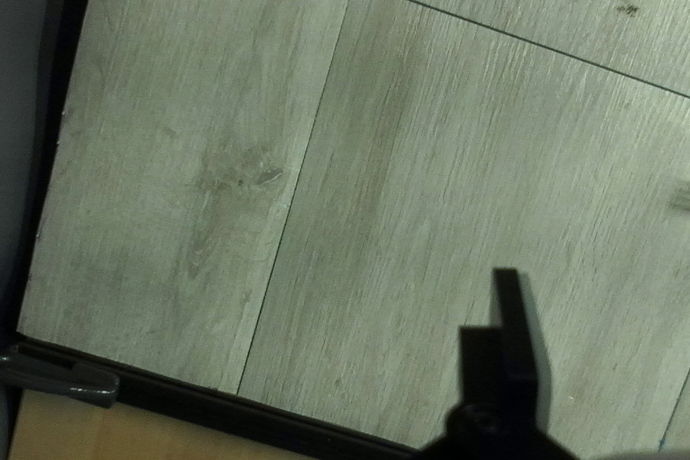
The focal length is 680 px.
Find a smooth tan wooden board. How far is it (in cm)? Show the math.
Location: (207, 41)
Endpoints: (64, 122), (293, 185)
Size in pixels = √((293 − 64)² + (185 − 122)²) = 238 px
Actual size ≈ 15.5 cm
Distance from the camera = focal length × actual size ÷ size in pixels = 680 × 15.5 ÷ 238 = 44.3 cm
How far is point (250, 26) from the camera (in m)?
0.441
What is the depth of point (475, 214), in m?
0.467
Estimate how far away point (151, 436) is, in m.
0.488
